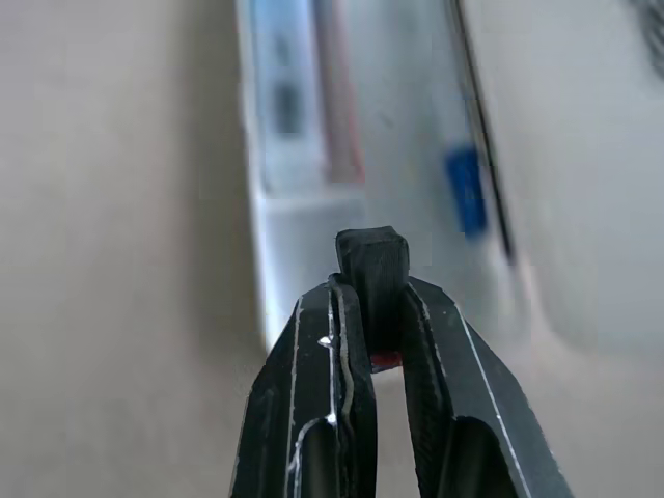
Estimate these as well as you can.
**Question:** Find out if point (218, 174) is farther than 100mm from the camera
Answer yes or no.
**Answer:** yes

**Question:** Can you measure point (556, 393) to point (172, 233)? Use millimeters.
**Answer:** 147mm

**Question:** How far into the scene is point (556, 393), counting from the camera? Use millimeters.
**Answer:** 134mm

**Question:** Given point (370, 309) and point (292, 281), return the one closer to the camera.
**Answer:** point (370, 309)

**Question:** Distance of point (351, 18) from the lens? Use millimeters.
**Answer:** 166mm

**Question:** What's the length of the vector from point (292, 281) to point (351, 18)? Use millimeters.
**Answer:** 110mm

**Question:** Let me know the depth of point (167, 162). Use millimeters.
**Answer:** 162mm

